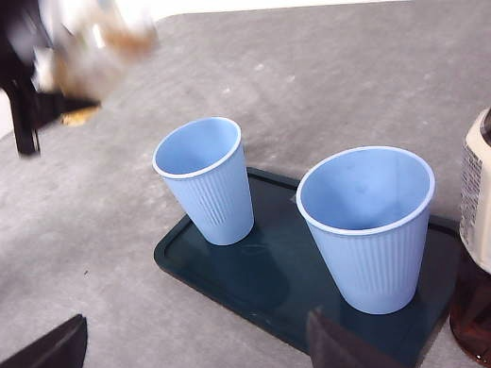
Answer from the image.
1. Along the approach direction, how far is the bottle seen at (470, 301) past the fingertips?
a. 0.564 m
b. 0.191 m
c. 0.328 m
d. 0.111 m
d
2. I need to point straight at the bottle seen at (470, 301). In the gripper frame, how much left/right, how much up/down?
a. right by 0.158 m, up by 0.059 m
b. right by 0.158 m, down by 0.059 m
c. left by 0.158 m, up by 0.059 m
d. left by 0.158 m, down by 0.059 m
b
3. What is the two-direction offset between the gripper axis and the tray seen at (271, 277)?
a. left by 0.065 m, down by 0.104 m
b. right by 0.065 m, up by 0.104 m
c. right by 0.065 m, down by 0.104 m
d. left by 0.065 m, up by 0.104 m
c
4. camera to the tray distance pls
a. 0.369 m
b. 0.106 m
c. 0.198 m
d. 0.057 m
a
